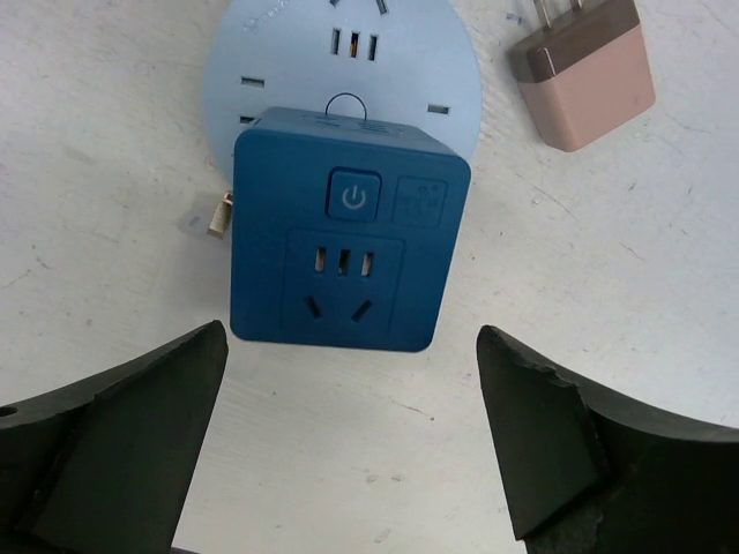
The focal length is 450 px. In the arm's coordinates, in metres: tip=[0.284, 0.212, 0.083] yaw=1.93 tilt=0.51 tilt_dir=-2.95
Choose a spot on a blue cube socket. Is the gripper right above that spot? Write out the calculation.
Blue cube socket: pixel (350, 204)
Spot straight below the gripper: (350, 334)
Gap right in the picture ≈ -0.001 m
Gap up in the picture ≈ 0.048 m
Picture right, in the arm's axes = (cos(yaw), sin(yaw)) = (cos(1.93), sin(1.93)) = (-0.352, 0.936)
Picture up, in the arm's axes = (-sin(yaw), cos(yaw)) = (-0.936, -0.352)
Move = gap right × picture right + gap up × picture up = -0.001 × (-0.352, 0.936) + 0.048 × (-0.936, -0.352) = (-0.045, -0.018) m
Target = tip + move = (0.284, 0.212) + (-0.045, -0.018) = (0.239, 0.194) m
Length of the move = √((-0.045)² + (-0.018)²) = 0.048 m
Lined up (within 0.02 m)? 0.048 ≥ 0.02, so no
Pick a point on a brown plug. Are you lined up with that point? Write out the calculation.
Brown plug: pixel (581, 69)
Spot straight below the gripper: (350, 334)
Gap right in the picture ≈ 0.087 m
Gap up in the picture ≈ 0.084 m
Picture right, in the arm's axes = (cos(yaw), sin(yaw)) = (cos(1.93), sin(1.93)) = (-0.352, 0.936)
Picture up, in the arm's axes = (-sin(yaw), cos(yaw)) = (-0.936, -0.352)
Move = gap right × picture right + gap up × picture up = 0.087 × (-0.352, 0.936) + 0.084 × (-0.936, -0.352) = (-0.109, 0.052) m
Target = tip + move = (0.284, 0.212) + (-0.109, 0.052) = (0.175, 0.264) m
Length of the move = √((-0.109)² + 0.052²) = 0.121 m
Lined up (within 0.02 m)? 0.121 ≥ 0.02, so no
